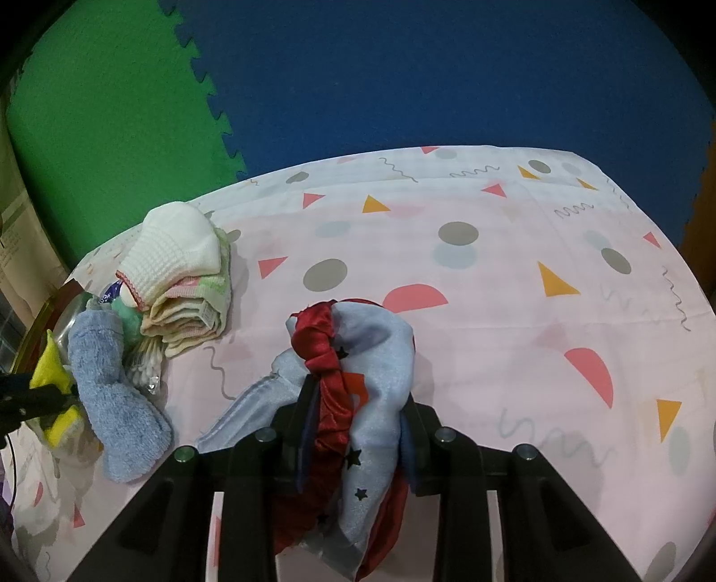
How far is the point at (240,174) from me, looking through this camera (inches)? 15.1 in
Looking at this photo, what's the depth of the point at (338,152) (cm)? 34.3 cm
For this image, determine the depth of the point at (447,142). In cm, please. 30.9 cm
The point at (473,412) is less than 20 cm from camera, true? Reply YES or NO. YES
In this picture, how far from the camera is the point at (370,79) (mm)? 260 mm
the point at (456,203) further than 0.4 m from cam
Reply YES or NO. NO
